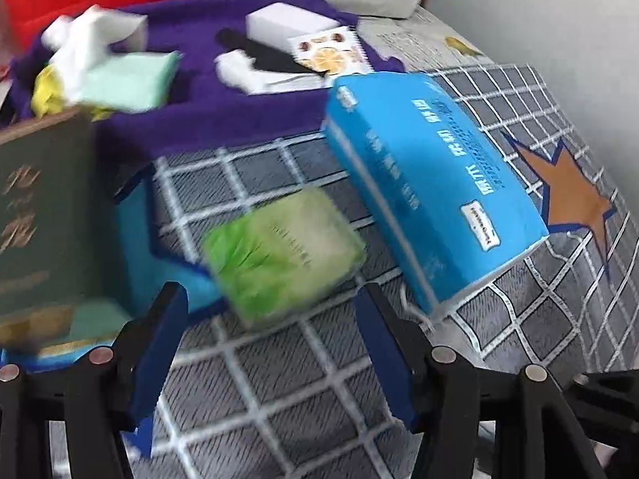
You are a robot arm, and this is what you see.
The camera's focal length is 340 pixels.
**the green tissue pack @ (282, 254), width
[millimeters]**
That'd be about 76 mm.

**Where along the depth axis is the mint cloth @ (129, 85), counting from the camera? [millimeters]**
Estimated at 208 mm.

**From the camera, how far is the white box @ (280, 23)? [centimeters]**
Maybe 29.6 cm.

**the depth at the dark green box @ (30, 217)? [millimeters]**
About 123 mm from the camera.

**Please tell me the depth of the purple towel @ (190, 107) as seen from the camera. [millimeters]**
206 mm, roughly.

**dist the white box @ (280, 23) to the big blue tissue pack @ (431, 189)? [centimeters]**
22.8 cm

